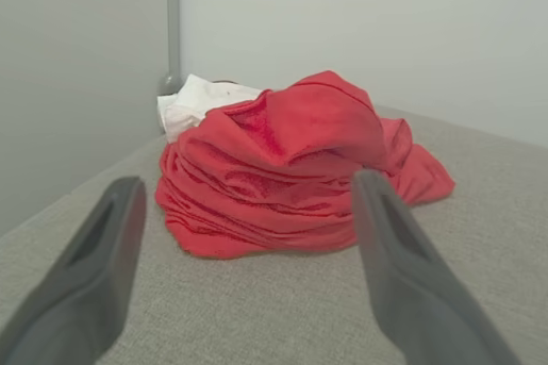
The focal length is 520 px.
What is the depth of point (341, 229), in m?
0.33
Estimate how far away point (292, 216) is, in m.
0.31
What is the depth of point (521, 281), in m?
0.31
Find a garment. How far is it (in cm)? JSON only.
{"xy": [286, 170], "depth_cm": 29.6}
